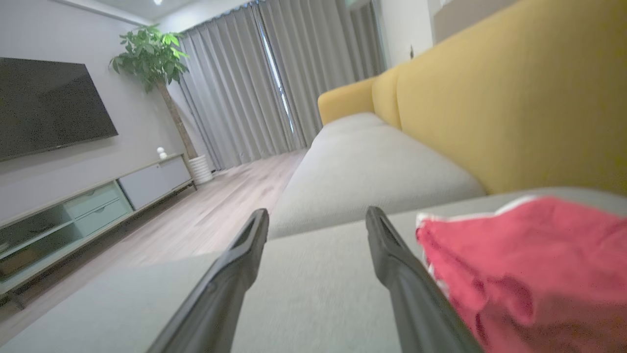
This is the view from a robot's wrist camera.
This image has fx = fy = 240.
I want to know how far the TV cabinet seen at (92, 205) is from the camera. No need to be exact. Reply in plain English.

Along the camera's viewing axis, the TV cabinet seen at (92, 205) is 1.8 m out.

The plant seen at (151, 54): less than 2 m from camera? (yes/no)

No.

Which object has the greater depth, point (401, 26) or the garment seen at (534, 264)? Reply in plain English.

Measured from the camera, the farther of point (401, 26) and the garment seen at (534, 264) is point (401, 26).

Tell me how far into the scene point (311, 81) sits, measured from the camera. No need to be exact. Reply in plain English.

Measured from the camera, point (311, 81) is 3.4 m away.

